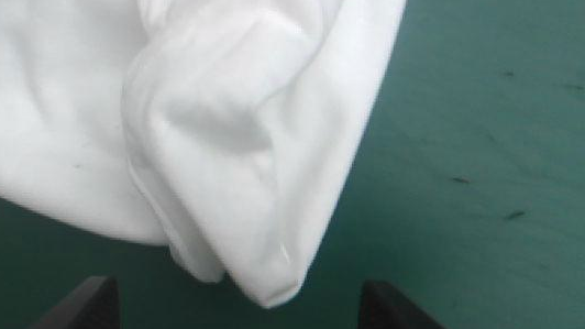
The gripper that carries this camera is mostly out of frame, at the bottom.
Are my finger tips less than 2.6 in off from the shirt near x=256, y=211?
yep
